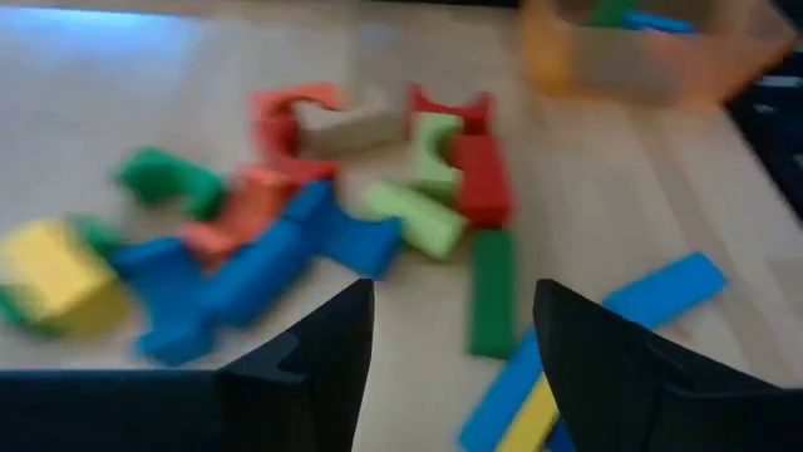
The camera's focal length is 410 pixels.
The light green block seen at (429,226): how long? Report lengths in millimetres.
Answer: 60 mm
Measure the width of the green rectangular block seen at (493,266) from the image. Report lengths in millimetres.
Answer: 23 mm
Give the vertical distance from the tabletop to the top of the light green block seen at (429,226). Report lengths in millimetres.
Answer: 28 mm
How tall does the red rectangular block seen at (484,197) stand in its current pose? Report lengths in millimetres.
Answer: 30 mm
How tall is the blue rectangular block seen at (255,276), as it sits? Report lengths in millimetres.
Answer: 28 mm
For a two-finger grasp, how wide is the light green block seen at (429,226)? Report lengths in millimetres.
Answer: 25 mm
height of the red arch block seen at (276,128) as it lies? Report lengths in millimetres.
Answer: 30 mm
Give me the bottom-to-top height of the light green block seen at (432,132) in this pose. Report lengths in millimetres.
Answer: 31 mm
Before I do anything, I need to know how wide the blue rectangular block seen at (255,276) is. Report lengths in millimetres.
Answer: 32 mm
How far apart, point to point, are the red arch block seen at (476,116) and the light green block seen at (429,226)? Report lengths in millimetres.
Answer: 99 mm
